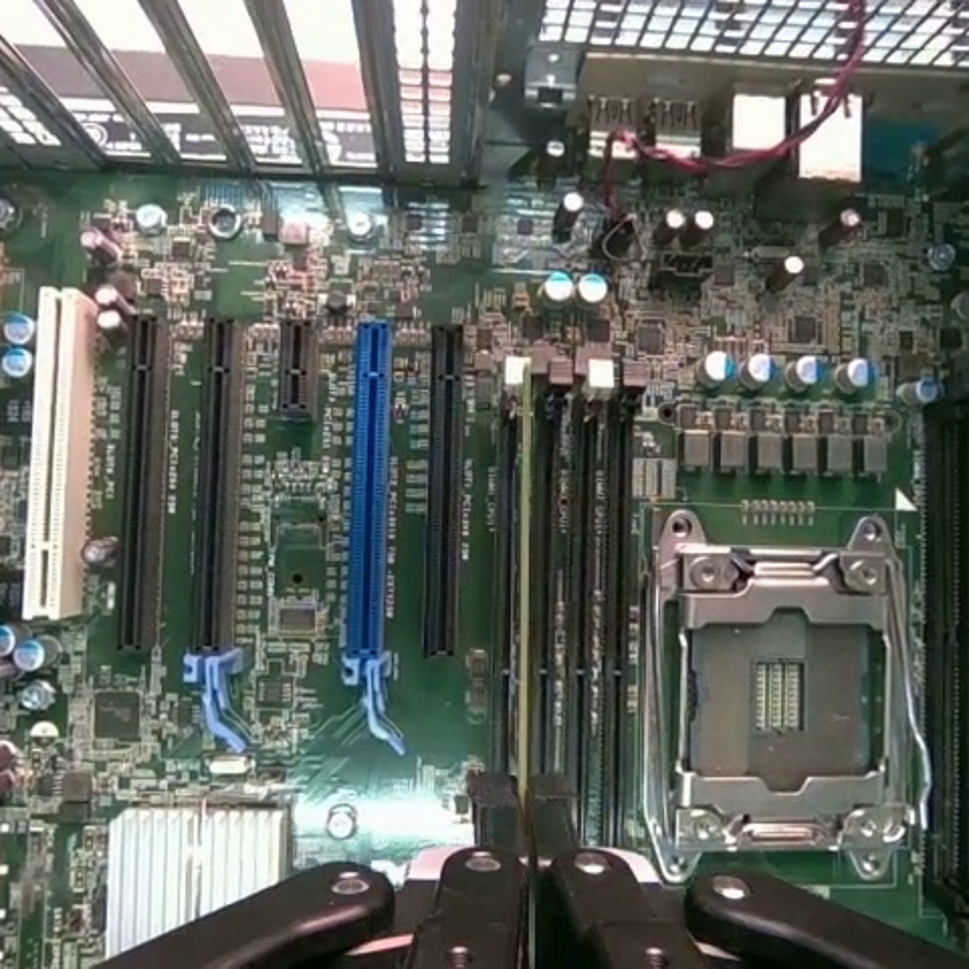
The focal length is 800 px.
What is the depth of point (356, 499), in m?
0.215
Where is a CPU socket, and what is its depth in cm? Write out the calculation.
Pixel: (784, 675)
Edges: (782, 549), (785, 849)
Size in pixels = sqrt((785 - 782)**2 + (849 - 549)**2) = 300 px
Real size ~ 8.4 cm
Depth = focal length * real size / size in pixels = 800 * 8.4 / 300 = 22.4 cm
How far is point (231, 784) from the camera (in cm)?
21.6
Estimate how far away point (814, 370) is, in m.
0.223
